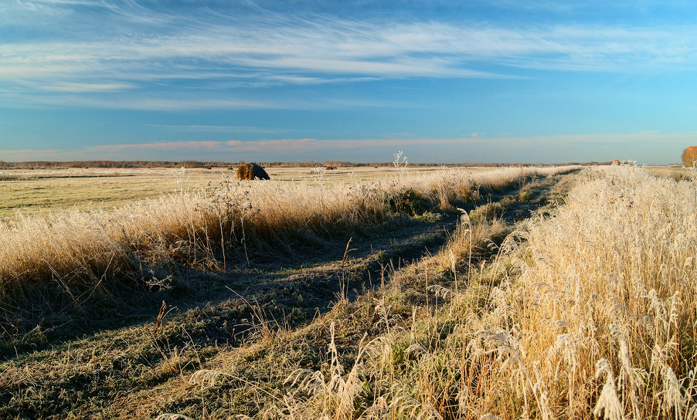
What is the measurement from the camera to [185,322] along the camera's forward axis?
200 inches

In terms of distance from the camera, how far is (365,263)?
325 inches

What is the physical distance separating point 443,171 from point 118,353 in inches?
799

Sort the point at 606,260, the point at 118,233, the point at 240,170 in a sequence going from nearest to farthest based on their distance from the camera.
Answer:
1. the point at 606,260
2. the point at 118,233
3. the point at 240,170

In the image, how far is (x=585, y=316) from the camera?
3149 millimetres

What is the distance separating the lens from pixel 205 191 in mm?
9475

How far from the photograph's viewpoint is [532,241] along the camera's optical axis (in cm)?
634

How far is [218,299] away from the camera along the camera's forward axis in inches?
240

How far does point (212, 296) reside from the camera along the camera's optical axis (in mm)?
6243

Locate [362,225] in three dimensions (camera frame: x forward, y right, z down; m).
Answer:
(11.56, 0.35, 0.41)

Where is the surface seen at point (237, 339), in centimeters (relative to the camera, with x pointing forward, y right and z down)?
(491, -126, 148)

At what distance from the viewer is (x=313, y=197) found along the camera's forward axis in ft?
37.3

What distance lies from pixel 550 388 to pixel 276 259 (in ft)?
21.5

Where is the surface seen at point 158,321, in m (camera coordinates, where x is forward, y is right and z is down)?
(4.94, -2.19, 1.29)

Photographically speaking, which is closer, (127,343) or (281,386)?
(281,386)

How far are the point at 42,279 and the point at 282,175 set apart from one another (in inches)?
1545

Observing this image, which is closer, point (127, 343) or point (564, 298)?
point (564, 298)

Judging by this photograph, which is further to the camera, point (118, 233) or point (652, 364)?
point (118, 233)

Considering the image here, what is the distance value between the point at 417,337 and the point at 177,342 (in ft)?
8.62

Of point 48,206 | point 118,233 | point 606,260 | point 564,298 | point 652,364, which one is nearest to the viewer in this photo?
point 652,364

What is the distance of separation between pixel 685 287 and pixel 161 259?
6650 millimetres

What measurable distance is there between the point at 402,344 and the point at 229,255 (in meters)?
5.19

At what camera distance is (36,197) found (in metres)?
19.7
